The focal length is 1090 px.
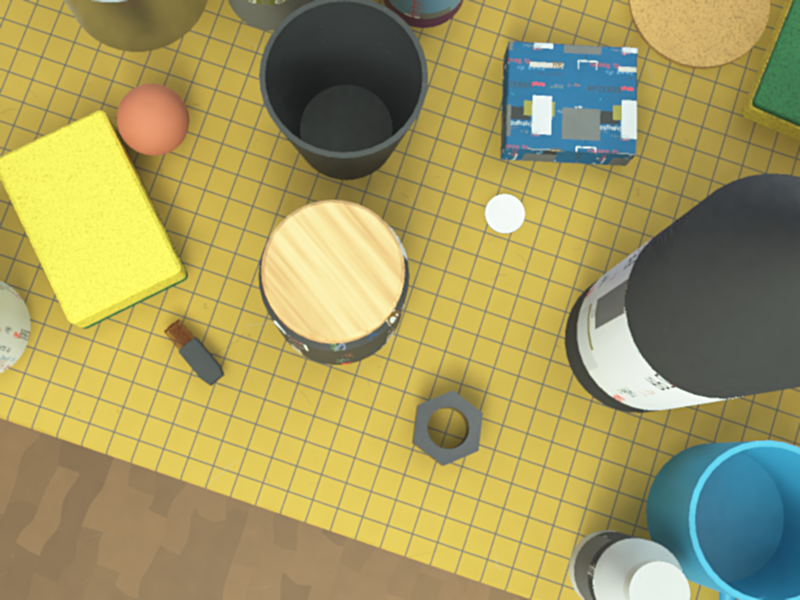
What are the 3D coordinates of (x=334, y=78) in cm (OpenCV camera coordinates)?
(-4.0, -13.7, 67.2)

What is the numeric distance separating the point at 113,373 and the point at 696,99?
402 mm

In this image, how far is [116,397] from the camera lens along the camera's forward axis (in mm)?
653

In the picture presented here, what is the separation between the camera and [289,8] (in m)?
0.663

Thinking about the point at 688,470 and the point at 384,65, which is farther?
the point at 384,65

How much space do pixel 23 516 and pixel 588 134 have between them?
1.023 m

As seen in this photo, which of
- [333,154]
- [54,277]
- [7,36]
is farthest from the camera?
[7,36]

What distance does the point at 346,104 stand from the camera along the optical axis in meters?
0.680

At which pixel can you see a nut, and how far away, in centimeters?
(469,419), 63.8 centimeters

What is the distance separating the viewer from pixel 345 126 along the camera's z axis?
67.8 cm

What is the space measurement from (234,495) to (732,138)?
0.381 m

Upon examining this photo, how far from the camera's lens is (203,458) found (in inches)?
25.58

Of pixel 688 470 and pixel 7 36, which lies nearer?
pixel 688 470

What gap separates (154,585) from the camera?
1391mm

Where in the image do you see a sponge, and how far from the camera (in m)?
(90, 220), 0.637 m

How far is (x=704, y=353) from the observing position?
433 mm

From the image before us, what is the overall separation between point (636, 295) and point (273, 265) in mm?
183

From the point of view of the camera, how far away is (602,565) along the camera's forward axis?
22.43 inches

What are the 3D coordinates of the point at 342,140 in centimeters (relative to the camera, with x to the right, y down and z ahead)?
(-3.6, -9.9, 67.7)
